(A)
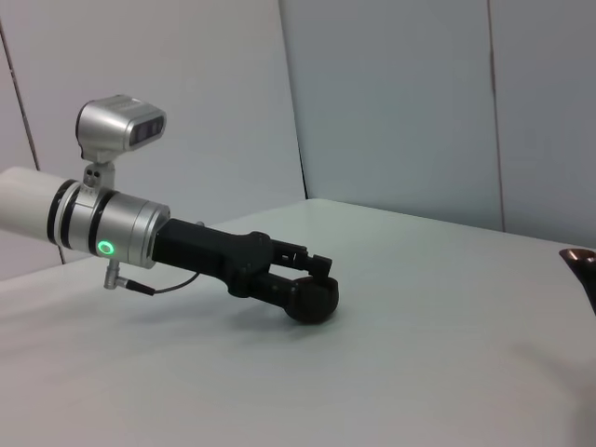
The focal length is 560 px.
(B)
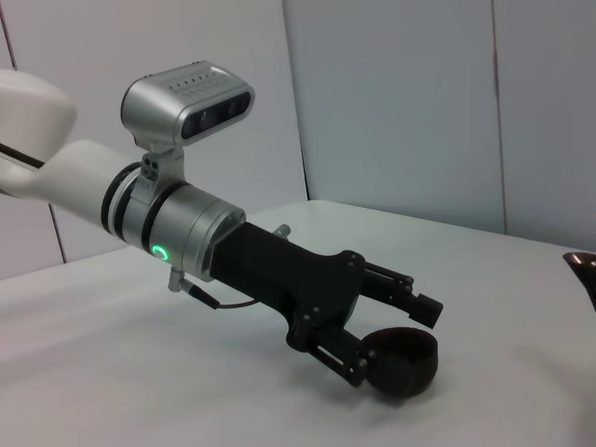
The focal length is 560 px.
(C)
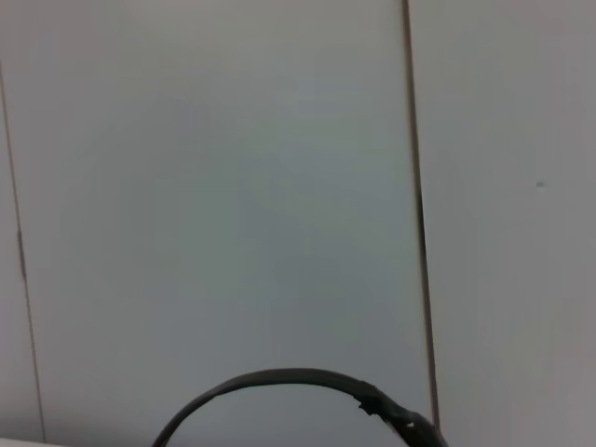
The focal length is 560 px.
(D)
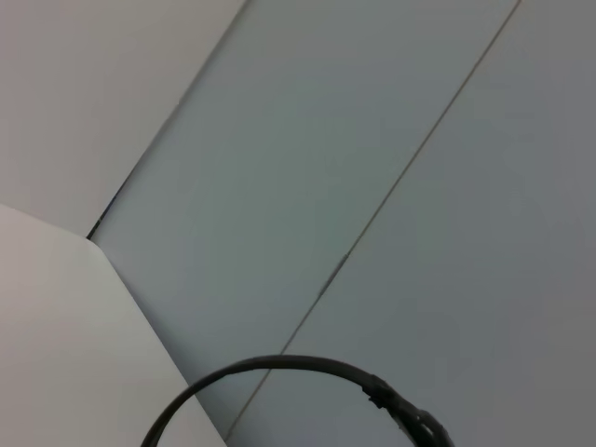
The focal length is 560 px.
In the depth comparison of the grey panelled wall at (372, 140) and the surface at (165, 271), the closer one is the grey panelled wall at (372, 140).
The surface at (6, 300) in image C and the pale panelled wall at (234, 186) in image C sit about 28.7 centimetres from each other.
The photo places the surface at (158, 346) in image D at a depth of 61.0 centimetres.
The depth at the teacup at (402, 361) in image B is 33.7 centimetres.
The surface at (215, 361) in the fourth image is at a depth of 59.2 centimetres.
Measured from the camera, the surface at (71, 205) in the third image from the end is 38.1 centimetres away.
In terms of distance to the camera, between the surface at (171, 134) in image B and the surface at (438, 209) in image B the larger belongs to the surface at (438, 209) in image B.
